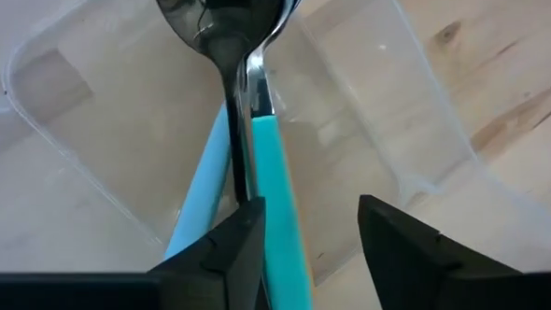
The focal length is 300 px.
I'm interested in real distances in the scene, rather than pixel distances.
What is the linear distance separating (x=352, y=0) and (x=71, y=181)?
0.155 metres

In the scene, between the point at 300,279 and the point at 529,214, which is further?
the point at 529,214

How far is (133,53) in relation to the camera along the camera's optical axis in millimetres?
130

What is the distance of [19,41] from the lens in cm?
12.1

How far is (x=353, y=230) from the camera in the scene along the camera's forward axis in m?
0.169

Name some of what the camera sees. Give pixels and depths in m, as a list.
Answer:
- teal spoon handle (275, 217): 0.115 m

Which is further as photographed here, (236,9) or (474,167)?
(474,167)

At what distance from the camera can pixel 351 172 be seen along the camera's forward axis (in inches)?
6.37

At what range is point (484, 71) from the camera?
16.9cm

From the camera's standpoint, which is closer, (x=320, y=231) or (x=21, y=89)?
(x=21, y=89)

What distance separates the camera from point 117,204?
5.53 inches

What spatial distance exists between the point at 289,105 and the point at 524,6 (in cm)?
15.0

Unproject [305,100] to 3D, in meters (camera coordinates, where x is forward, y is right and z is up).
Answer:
(0.149, 0.015, 0.027)

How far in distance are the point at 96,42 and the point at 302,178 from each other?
10.9 cm

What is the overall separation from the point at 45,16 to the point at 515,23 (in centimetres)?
23.5

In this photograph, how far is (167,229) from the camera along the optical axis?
0.148 m

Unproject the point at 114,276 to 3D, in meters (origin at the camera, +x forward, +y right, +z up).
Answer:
(0.037, -0.019, -0.015)

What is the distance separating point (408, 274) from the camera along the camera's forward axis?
0.071 m
